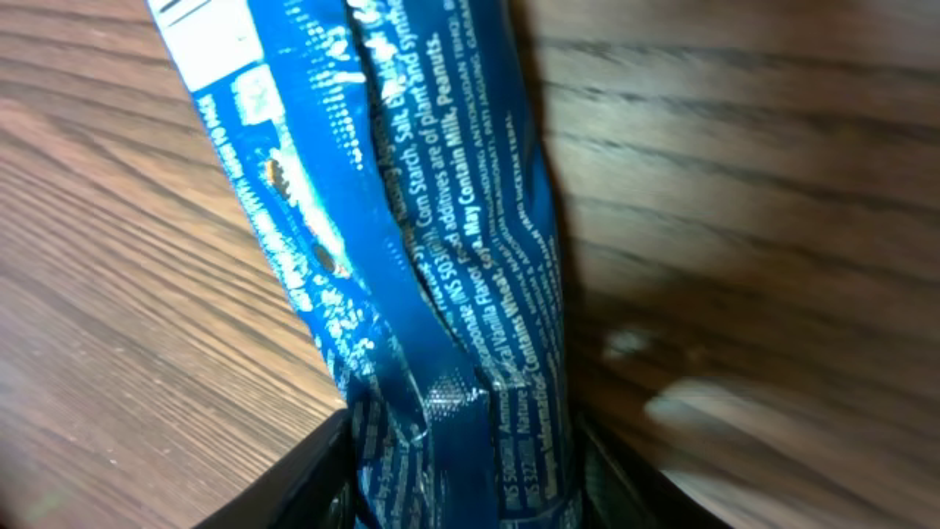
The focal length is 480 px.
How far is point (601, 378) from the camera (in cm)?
9.0
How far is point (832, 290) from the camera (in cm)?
6.8
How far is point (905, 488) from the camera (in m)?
0.07
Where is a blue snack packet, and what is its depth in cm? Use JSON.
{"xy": [360, 94], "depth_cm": 6.5}
